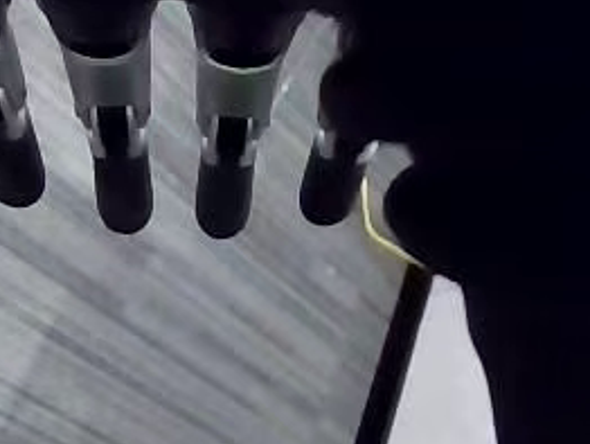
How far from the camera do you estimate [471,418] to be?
2.720 feet

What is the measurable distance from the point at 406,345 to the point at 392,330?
0.03m

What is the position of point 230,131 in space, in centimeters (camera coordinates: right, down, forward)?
(-1.4, -1.9, 15.0)

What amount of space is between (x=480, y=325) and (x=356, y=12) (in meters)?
0.03

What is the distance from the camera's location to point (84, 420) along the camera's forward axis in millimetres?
649

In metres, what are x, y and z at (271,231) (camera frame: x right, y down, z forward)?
(-0.030, 0.013, 0.858)

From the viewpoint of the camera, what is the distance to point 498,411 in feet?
0.23

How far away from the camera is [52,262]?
2.188ft

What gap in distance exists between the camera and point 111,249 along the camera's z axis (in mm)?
712

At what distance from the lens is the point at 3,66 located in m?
0.12

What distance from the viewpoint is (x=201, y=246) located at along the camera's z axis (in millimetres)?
785

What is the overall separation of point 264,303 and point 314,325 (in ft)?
0.28

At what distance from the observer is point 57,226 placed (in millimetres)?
677

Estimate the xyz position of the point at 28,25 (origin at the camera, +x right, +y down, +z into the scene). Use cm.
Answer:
(-27.0, -19.5, 70.9)

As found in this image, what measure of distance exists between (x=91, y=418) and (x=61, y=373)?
5.5 cm

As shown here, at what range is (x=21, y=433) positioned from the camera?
606mm
